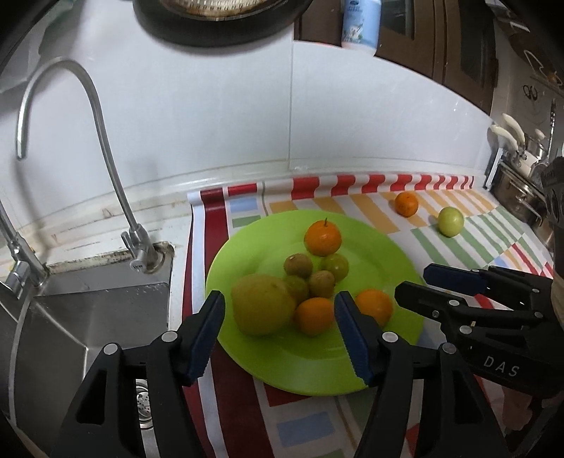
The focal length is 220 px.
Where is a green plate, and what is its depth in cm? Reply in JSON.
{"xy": [292, 361], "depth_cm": 14.8}
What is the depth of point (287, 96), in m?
0.250
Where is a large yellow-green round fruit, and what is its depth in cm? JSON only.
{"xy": [263, 304], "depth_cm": 14.7}
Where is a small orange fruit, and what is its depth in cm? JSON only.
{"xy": [322, 239], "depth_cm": 22.6}
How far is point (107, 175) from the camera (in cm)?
24.2
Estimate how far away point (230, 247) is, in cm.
23.3
